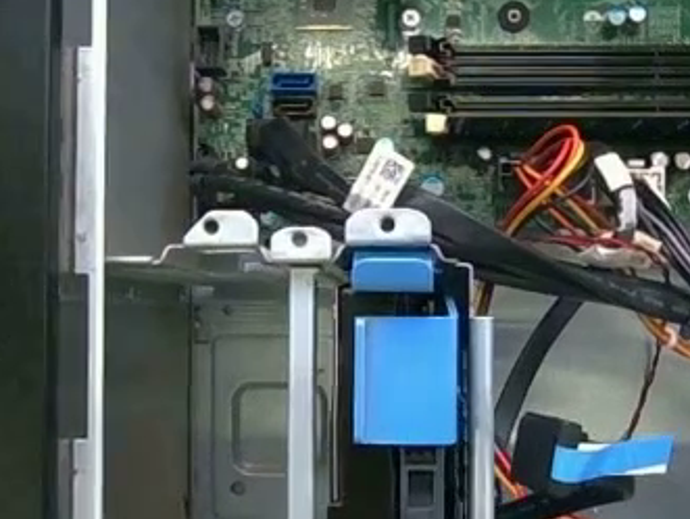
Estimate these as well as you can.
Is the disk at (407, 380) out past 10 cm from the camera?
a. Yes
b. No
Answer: a
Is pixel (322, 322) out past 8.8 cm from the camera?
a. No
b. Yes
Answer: b
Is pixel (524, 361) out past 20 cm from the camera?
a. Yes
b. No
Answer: a
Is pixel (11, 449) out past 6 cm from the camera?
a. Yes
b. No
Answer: a
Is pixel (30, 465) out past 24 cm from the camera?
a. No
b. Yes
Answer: a
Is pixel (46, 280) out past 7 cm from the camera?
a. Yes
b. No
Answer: a
